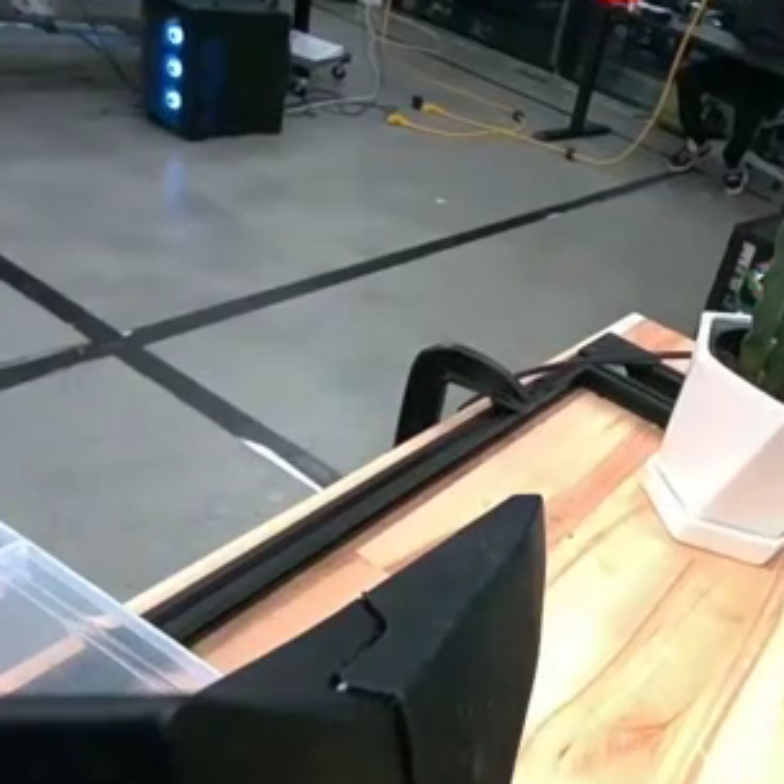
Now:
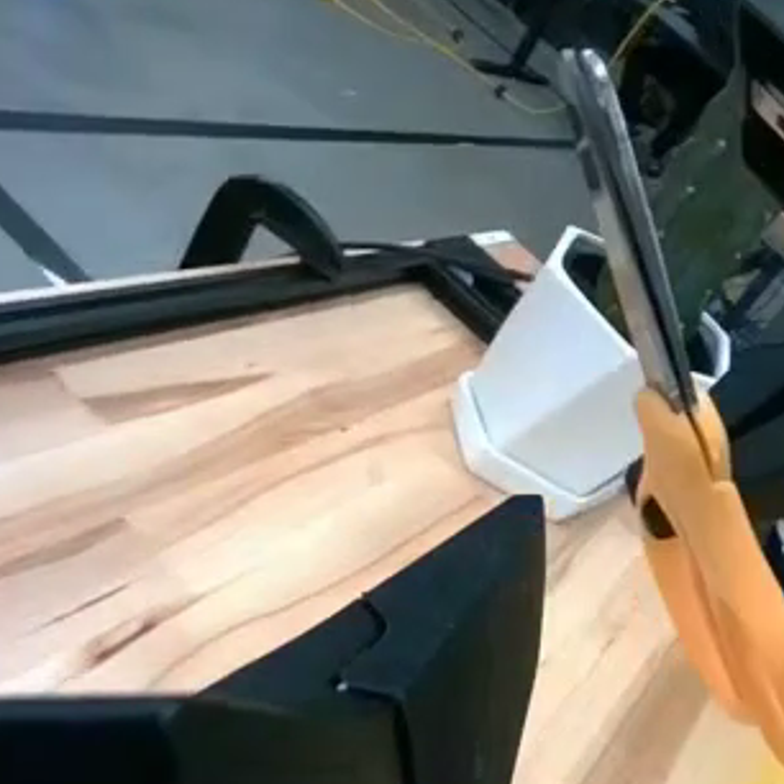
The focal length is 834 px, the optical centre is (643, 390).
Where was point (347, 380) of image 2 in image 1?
[557, 492]
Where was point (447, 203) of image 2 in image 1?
[559, 280]
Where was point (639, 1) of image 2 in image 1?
[675, 28]
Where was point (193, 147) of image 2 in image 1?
[329, 296]
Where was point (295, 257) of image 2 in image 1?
[485, 400]
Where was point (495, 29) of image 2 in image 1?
[550, 97]
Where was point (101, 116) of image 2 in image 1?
[251, 295]
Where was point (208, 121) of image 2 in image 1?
[335, 270]
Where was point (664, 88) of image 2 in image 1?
[721, 100]
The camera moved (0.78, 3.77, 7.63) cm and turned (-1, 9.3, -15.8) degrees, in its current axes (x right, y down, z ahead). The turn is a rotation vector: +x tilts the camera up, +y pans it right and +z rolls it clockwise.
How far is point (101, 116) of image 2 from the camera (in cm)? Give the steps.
Match in image 1: (251, 295)
Lens distortion: too large to triangulate
Estimated depth ~ 212.2 cm
